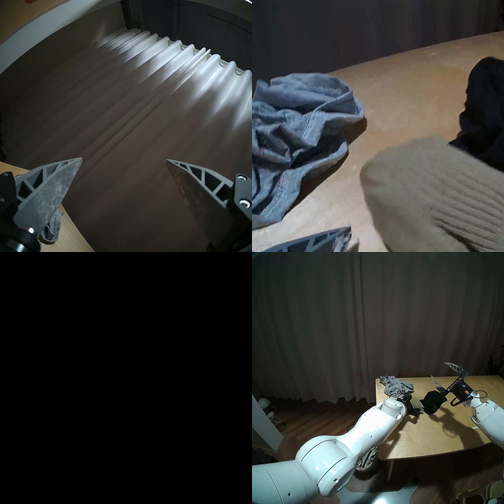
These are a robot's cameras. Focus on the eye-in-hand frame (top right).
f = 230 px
How far into the scene is the olive-tan knit at <443, 205>, counting from the camera (centimetres)?
Answer:
10.2 cm.
Which is further into the scene, the spot at <456, 33> or the spot at <322, 4>?
Answer:
The spot at <456, 33>.
How much is the distance from the olive-tan knit at <443, 205> to the spot at <456, 33> (centimetres)?
Answer:
123.2 cm.
